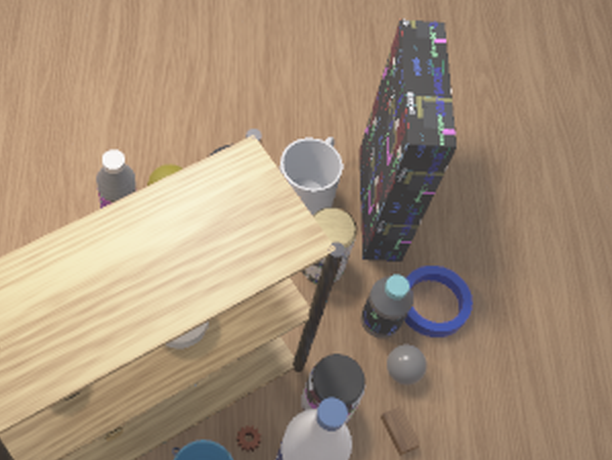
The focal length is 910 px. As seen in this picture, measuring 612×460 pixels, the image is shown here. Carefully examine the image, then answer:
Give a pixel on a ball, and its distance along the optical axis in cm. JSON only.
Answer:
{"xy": [406, 364], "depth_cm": 123.3}

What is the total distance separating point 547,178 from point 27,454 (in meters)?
0.897

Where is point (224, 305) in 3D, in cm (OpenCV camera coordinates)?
(-8.2, 7.6, 90.6)

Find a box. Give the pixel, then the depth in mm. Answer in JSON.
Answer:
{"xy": [406, 140], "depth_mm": 1096}

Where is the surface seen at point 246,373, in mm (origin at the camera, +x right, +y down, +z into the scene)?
(-82, 196, 1246)

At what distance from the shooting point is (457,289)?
52.54 inches

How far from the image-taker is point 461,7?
1.615 metres

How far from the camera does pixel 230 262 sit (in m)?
0.929

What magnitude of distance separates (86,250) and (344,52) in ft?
2.487

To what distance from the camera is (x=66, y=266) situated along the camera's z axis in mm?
905

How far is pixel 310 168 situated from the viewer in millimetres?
1379

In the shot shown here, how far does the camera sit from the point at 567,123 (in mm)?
1520

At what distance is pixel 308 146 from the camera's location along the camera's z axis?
52.16 inches

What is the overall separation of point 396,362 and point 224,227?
40.0 centimetres

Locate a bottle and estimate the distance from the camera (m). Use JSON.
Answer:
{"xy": [387, 307], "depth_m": 1.225}

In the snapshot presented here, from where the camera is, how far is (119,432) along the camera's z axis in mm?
1159
